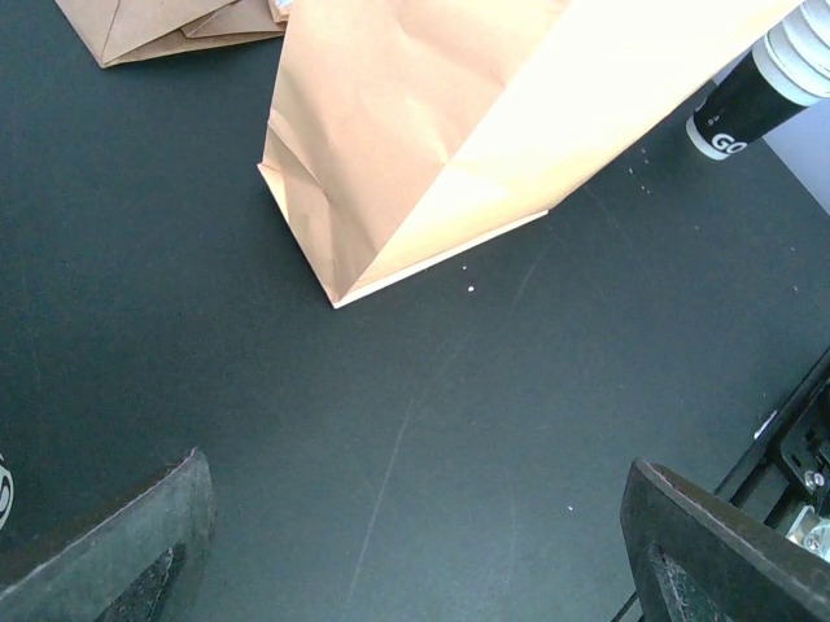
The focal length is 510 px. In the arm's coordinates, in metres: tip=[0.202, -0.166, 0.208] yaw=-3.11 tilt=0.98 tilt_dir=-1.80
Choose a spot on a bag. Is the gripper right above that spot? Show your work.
Bag: pixel (433, 123)
Spot straight below the gripper: (284, 545)
Gap right in the image ≈ 0.016 m
Gap up in the image ≈ 0.136 m
Image right, in the arm's axes = (cos(yaw), sin(yaw)) = (cos(-3.11), sin(-3.11)) = (-1.000, -0.032)
Image up, in the arm's axes = (-sin(yaw), cos(yaw)) = (0.032, -1.000)
Move = gap right * image right + gap up * image up = 0.016 * (-1.000, -0.032) + 0.136 * (0.032, -1.000) = (-0.012, -0.137) m
Target = tip + move = (0.202, -0.166) + (-0.012, -0.137) = (0.190, -0.303) m
Distance to move = sqrt((-0.012)^2 + (-0.137)^2) = 0.138 m
Lined up (within 0.02 m)? 0.138 >= 0.02, so no
